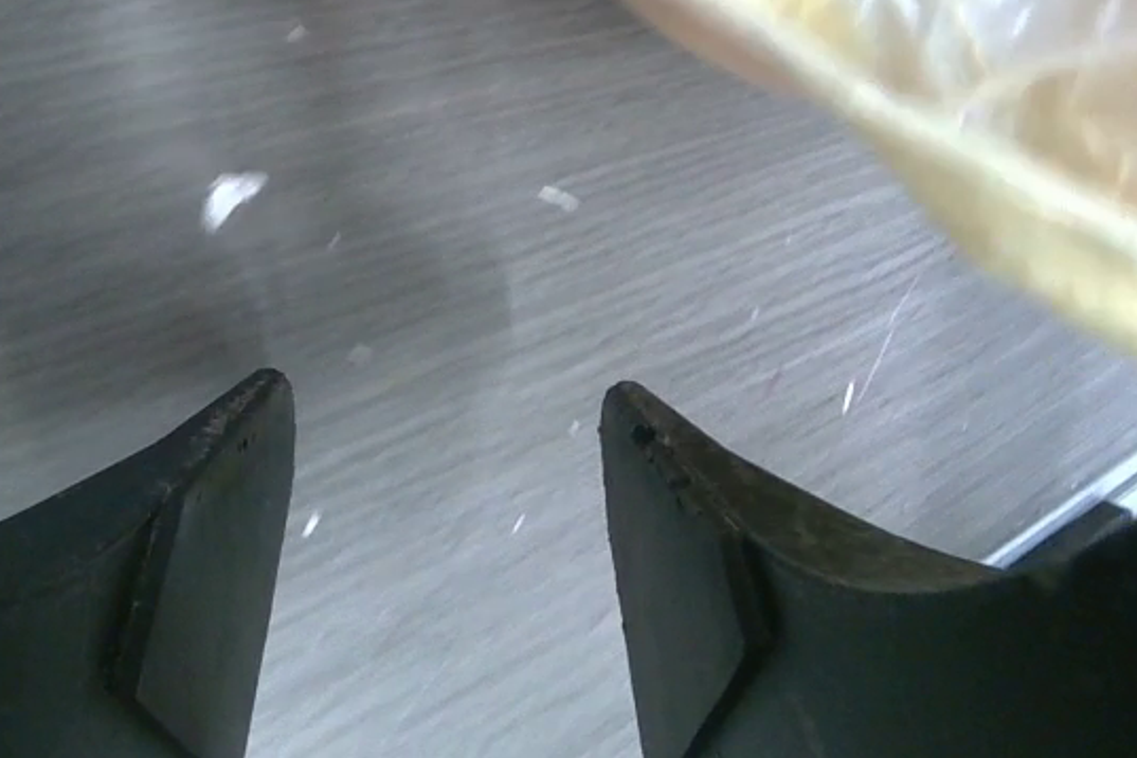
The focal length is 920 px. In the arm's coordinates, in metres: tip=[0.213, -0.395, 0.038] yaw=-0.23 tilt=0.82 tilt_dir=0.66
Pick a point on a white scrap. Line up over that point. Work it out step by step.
White scrap: at (238, 187)
Where the gripper would land: (379, 366)
Offset right in the image: about -0.024 m
Offset up in the image: about 0.034 m
Image right, in the arm's axes = (cos(yaw), sin(yaw)) = (cos(-0.23), sin(-0.23)) = (0.974, -0.228)
Image up, in the arm's axes = (-sin(yaw), cos(yaw)) = (0.228, 0.974)
Move = offset right * image right + offset up * image up = -0.024 * (0.974, -0.228) + 0.034 * (0.228, 0.974) = (-0.016, 0.039) m
Target = tip + move = (0.213, -0.395) + (-0.016, 0.039) = (0.197, -0.356) m
Distance to move = sqrt((-0.016)^2 + 0.039^2) = 0.042 m
Lined up to begin with (within 0.02 m)? 0.042 >= 0.02, so no
